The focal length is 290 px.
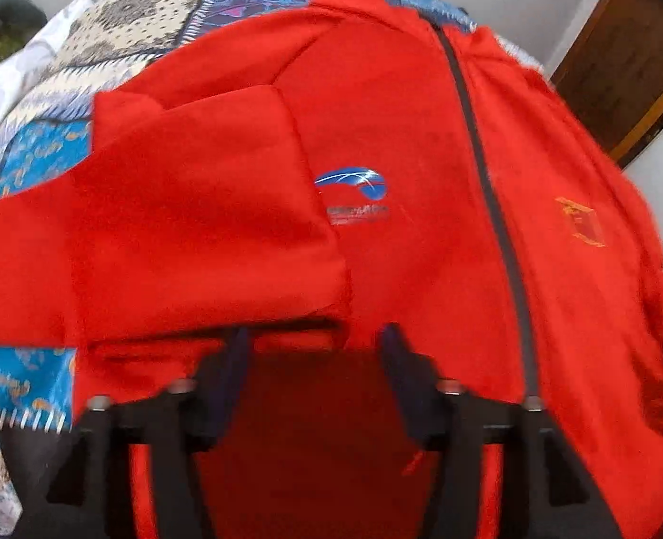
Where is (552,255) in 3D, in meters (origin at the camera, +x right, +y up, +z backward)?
(0.152, 0.007, -0.159)

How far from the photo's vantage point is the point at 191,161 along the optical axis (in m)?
0.144

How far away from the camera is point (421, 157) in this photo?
174 millimetres

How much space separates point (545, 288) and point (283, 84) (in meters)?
0.228

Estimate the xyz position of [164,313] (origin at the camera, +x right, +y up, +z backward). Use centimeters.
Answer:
(-8.4, -2.3, -13.0)

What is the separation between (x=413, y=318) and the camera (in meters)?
0.141

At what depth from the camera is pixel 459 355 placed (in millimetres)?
132

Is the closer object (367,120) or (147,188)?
(147,188)

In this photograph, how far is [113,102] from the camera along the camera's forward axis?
155 mm

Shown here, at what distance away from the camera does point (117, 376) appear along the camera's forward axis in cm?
13.4

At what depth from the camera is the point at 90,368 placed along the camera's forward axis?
130 millimetres

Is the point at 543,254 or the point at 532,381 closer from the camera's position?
the point at 532,381

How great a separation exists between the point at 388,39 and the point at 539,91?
0.610 feet

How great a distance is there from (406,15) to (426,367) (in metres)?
0.304

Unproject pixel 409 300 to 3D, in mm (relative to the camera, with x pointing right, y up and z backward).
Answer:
(40, -16, -145)

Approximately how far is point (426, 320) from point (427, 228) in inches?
2.11

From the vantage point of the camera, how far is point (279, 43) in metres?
0.177

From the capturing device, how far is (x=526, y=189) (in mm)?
176

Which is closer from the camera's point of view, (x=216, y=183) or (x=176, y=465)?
(x=176, y=465)

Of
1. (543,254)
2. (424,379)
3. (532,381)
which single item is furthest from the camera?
(543,254)

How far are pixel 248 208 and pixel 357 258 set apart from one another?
2.48 inches

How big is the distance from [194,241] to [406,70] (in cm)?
19.5

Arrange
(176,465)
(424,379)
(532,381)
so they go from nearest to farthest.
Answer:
(176,465)
(424,379)
(532,381)
